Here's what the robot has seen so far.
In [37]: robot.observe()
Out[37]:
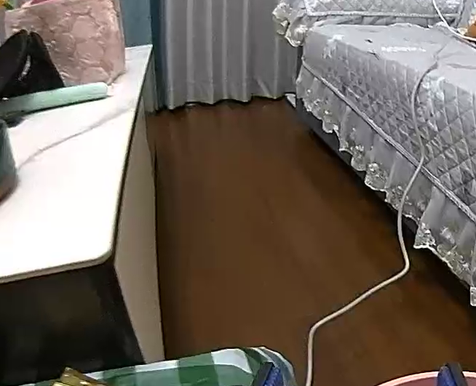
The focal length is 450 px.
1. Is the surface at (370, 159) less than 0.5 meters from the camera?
no
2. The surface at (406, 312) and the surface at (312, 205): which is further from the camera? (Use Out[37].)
surface at (312, 205)
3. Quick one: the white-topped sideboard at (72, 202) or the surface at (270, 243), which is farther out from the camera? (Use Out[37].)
surface at (270, 243)
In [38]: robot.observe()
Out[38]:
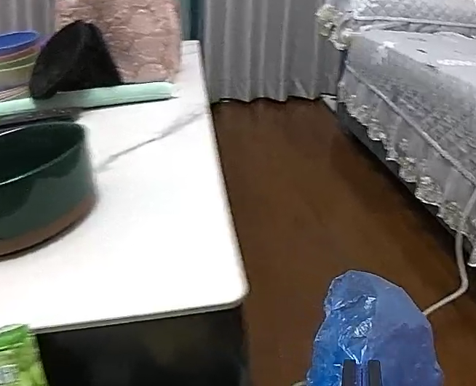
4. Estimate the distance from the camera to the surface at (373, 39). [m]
1.300
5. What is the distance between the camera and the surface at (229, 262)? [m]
0.286
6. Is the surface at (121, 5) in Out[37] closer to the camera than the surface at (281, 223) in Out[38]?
no
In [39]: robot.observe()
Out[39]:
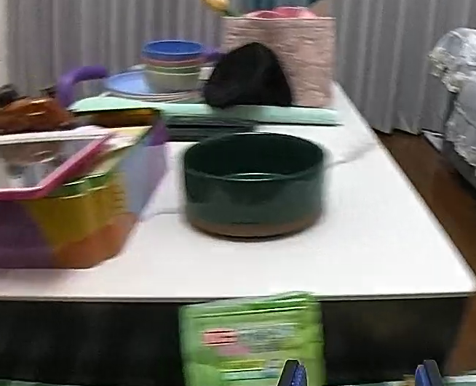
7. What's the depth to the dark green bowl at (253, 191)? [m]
0.375
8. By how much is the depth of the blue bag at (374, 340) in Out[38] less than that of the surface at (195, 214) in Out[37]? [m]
1.093
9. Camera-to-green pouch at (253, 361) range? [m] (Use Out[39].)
0.304
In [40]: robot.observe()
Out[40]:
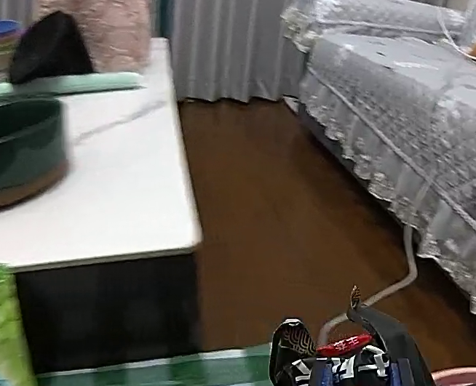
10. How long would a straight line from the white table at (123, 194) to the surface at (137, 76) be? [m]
0.392
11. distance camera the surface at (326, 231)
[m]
1.125
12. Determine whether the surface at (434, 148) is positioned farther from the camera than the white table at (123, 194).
yes
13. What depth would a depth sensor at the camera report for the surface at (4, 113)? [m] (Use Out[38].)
0.615
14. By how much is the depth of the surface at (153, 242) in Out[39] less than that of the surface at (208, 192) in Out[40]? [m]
0.922
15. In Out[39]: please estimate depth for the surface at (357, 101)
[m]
2.129
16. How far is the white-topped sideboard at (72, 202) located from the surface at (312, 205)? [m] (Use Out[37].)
0.915
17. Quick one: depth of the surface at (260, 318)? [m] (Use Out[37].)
0.823
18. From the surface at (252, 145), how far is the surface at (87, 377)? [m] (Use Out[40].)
1.416
